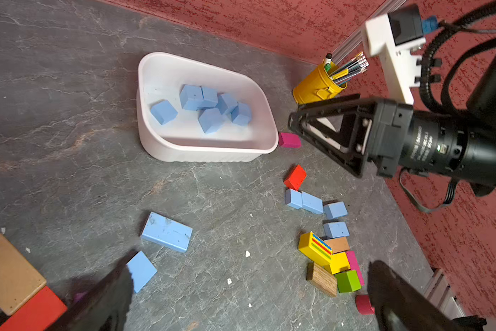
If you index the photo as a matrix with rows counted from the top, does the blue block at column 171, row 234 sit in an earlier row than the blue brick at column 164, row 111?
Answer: no
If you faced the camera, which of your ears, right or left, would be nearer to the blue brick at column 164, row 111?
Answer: right
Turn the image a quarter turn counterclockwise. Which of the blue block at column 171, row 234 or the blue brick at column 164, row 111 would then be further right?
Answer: the blue block
